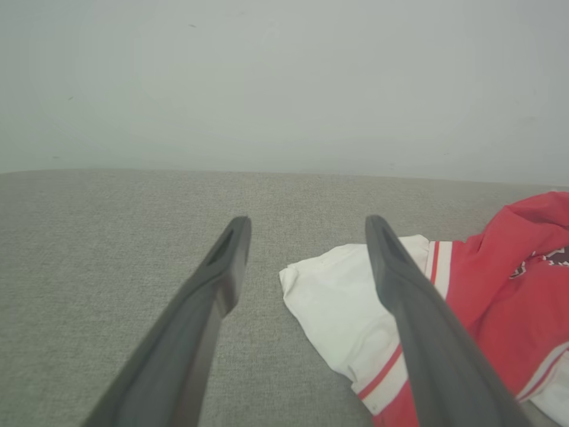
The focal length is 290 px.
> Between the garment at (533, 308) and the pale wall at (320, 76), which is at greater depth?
the pale wall
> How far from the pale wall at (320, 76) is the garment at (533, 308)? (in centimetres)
43.8 cm
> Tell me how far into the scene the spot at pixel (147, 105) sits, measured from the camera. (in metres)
0.504 m
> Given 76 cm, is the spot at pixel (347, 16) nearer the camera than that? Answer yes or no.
yes
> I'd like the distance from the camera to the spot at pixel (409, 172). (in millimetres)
584 mm
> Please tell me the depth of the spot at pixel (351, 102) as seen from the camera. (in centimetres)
50.1 cm
